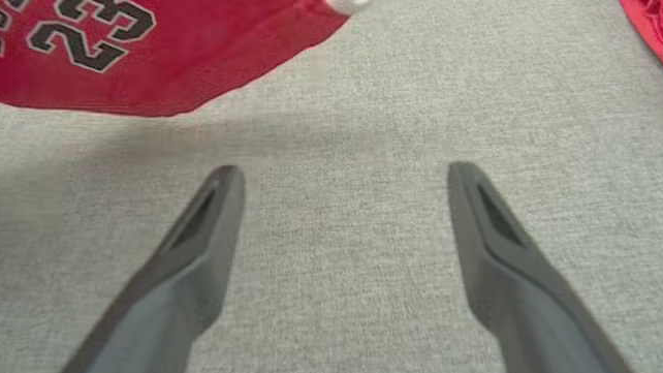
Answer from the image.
What's the z-distance of the spot at (29, 205) from the camera?
0.224 m.
In three-dimensional space, how far apart are the spot at (169, 332) and the spot at (627, 269)?
0.162 m.
Estimate the camera's range to the spot at (169, 332).
0.073 m.
What's the distance to the spot at (195, 250) from the camera position?
0.083 m.
Depth-wise, which is further back, the spot at (627, 269) or the spot at (80, 134)?
The spot at (80, 134).
What's the range from the camera to the spot at (143, 332)?
0.070 m.
